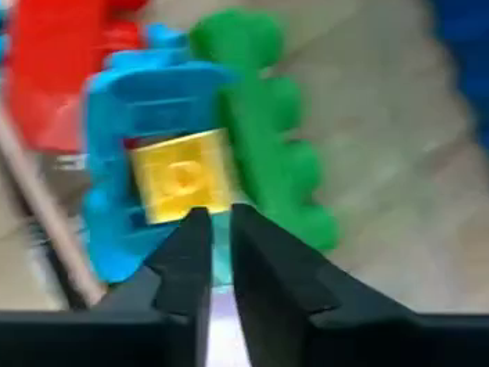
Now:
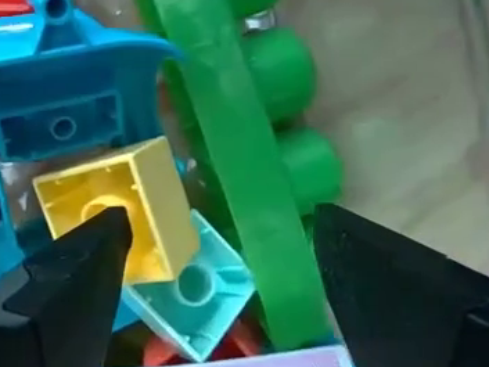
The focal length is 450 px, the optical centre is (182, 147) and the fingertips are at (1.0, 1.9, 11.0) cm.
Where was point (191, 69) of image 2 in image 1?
[236, 93]
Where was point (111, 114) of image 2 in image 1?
[189, 112]
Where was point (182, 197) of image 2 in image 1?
[229, 167]
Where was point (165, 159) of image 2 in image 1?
[221, 142]
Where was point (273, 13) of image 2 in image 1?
[277, 69]
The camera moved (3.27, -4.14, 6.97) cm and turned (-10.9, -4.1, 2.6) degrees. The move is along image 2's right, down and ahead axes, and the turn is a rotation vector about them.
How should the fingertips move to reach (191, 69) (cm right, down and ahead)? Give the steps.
Match in image 1: (236, 93)
Lens distortion: small
Corrected for the turn = (236, 93) rotated by (10.9, 4.1, -2.6) degrees = (267, -1)
Shift in x = 267 - 191 = 76 px
Pixels from centre = 267 - 182 = 85 px
Depth = (focal length * move right - pixels from centre * move ahead) / shift = (450 * 3.27 - 85 * 6.97) / 76 = (1471.5 - 592.45) / 76 = 879.05 / 76 = 11.6 cm
Right of the camera = (x - centre x) * depth / focal length = (191 - 182) * 11.6 / 450 = 0.2 cm
Down from the camera = (y - centre y) * depth / focal length = (69 - 147) * 11.6 / 450 = -2.0 cm
Offset = (right, down, depth) - fingertips = (0.2, -2.0, 11.6) - (1.0, 1.9, 11.0) = (-0.8, -3.9, 0.6) cm
Is that point where the fingertips would close? no
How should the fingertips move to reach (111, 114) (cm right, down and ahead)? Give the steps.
Match in image 1: (189, 112)
Lens distortion: small
Corrected for the turn = (189, 112) rotated by (10.9, 4.1, -2.6) degrees = (219, 22)
Shift in x = 219 - 111 = 108 px
Pixels from centre = 219 - 182 = 37 px
Depth = (focal length * move right - pixels from centre * move ahead) / shift = (450 * 3.27 - 37 * 6.97) / 108 = (1471.5 - 257.89) / 108 = 1213.61 / 108 = 11.2 cm
Right of the camera = (x - centre x) * depth / focal length = (111 - 182) * 11.2 / 450 = -1.8 cm
Down from the camera = (y - centre y) * depth / focal length = (114 - 147) * 11.2 / 450 = -0.8 cm
Offset = (right, down, depth) - fingertips = (-1.8, -0.8, 11.2) - (1.0, 1.9, 11.0) = (-2.8, -2.7, 0.2) cm
Is that point where the fingertips would close? no
